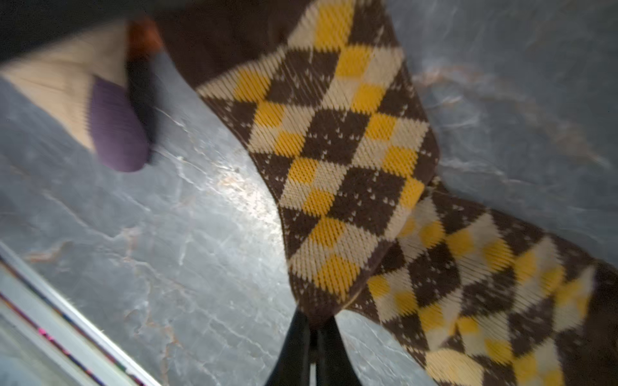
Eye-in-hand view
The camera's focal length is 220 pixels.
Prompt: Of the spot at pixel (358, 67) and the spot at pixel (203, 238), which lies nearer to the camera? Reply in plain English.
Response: Looks like the spot at pixel (358, 67).

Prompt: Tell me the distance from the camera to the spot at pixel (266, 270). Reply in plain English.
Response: It's 13.7 centimetres away.

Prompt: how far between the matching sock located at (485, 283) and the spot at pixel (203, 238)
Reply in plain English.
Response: Best guess: 16.3 centimetres.

